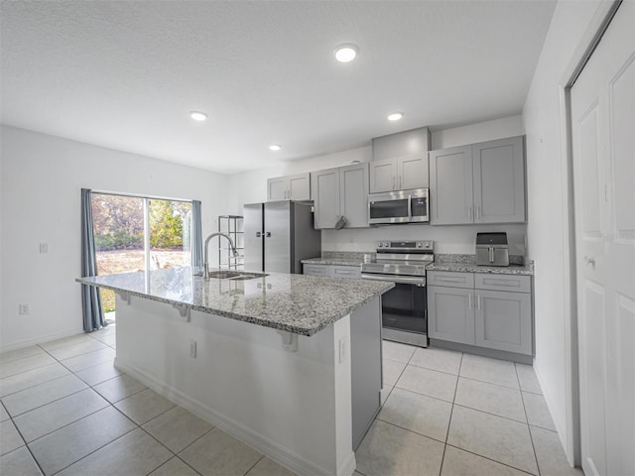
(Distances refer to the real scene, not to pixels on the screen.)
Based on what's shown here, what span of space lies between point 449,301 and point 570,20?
7.49 ft

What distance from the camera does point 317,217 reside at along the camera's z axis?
4031mm

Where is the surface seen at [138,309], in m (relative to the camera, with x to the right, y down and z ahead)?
(-1.51, 0.61, 2.26)

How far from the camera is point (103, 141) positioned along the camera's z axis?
3543mm

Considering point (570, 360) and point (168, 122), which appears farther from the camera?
point (168, 122)

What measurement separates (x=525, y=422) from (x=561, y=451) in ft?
0.78

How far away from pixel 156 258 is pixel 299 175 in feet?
9.29

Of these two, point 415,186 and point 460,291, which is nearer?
point 460,291

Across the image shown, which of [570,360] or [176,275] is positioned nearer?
[570,360]

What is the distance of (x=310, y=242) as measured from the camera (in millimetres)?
4121

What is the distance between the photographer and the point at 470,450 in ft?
4.95

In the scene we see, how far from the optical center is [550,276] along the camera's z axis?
1799 mm

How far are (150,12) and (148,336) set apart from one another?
2253mm

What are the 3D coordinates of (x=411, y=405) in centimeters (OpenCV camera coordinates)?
(67, 120, 192)

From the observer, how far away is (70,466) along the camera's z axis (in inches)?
57.4

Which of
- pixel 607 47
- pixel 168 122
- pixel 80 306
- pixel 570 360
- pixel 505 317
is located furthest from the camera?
pixel 80 306

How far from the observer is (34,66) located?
78.7 inches

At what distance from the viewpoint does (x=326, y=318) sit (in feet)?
3.56

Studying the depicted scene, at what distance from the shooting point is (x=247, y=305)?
1307 millimetres

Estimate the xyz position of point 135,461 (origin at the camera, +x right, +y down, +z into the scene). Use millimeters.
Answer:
(-1003, 1232, 1478)

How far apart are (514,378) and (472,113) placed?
263 cm

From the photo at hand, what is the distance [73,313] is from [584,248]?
5.11 meters

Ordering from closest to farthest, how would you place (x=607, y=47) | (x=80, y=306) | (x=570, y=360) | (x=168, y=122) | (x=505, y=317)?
(x=607, y=47) < (x=570, y=360) < (x=505, y=317) < (x=168, y=122) < (x=80, y=306)
